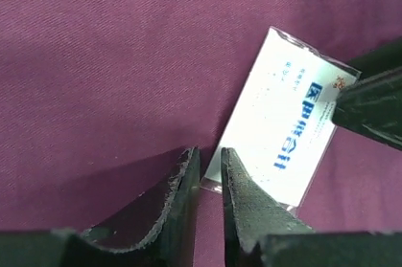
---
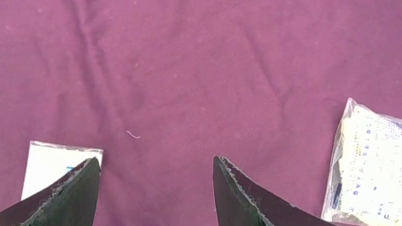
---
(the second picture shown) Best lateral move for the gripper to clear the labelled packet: left.
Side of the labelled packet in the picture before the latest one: right.
